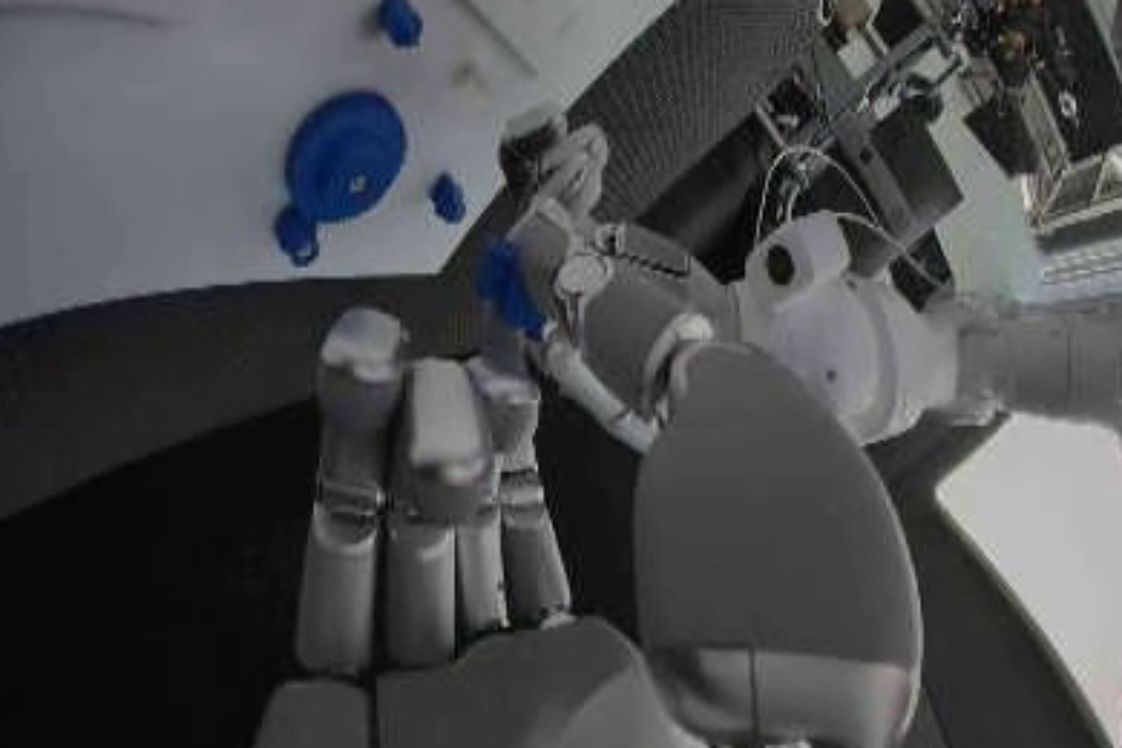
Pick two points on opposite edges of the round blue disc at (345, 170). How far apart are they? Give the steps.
Actual size ≈ 5.0 cm
Edges: (345, 93), (345, 220)
Apparent size = 220 - 93 = 127 px
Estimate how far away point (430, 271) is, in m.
0.315
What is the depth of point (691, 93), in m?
0.352
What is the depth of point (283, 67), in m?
0.100
